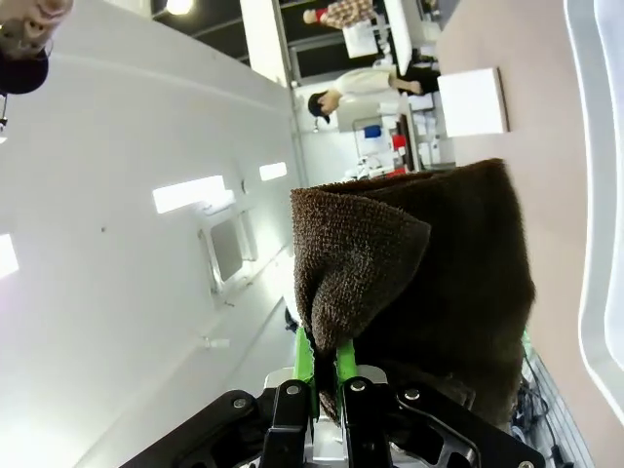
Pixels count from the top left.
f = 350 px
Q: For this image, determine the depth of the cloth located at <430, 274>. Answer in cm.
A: 14cm.
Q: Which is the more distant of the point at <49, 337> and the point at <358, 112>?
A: The point at <358, 112>.
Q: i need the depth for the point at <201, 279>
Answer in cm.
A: 278cm.
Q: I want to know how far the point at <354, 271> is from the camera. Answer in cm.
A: 12cm.
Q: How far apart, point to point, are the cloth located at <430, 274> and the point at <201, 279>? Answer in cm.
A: 282cm.
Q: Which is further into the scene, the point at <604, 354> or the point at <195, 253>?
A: The point at <195, 253>.
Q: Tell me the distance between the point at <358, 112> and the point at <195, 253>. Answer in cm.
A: 410cm.
